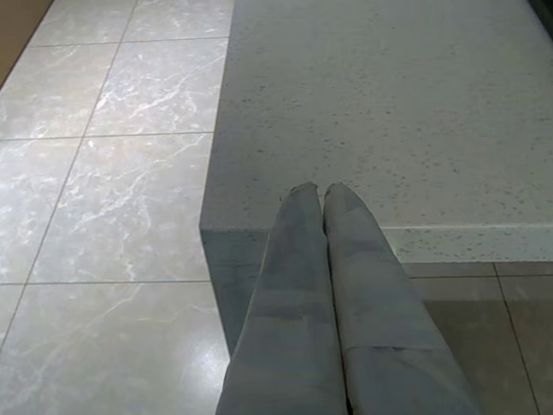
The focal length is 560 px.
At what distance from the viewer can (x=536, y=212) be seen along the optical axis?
388 millimetres

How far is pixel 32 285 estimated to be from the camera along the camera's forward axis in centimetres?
147.8

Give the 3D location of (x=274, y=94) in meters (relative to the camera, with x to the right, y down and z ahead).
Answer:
(-0.001, -0.099, 0.501)

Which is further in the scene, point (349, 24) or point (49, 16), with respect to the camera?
point (49, 16)

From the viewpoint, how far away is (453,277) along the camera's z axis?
56.28 inches

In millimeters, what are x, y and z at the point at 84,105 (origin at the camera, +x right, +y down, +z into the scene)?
(-719, -379, 2110)

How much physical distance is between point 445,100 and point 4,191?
1633 mm

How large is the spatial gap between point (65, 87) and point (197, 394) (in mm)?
1478

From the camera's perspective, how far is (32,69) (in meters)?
2.33

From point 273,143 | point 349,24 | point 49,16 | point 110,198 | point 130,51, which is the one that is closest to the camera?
point 273,143

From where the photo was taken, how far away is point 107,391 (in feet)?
4.08

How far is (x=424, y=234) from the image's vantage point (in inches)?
15.16

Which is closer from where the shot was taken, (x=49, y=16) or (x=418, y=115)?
(x=418, y=115)

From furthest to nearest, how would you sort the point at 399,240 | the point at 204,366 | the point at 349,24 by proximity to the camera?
1. the point at 204,366
2. the point at 349,24
3. the point at 399,240

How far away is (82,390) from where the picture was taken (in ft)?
4.09

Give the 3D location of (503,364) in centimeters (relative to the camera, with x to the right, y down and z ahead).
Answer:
(51.6, 35.8, 126.1)

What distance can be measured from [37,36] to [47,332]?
1.67 meters

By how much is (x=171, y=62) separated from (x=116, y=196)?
2.469 feet

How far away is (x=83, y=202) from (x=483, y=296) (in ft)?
3.85

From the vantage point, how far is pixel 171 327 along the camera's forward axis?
53.39 inches

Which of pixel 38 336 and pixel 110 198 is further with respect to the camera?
pixel 110 198

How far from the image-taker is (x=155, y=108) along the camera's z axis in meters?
2.03

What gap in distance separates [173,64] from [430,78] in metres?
1.86
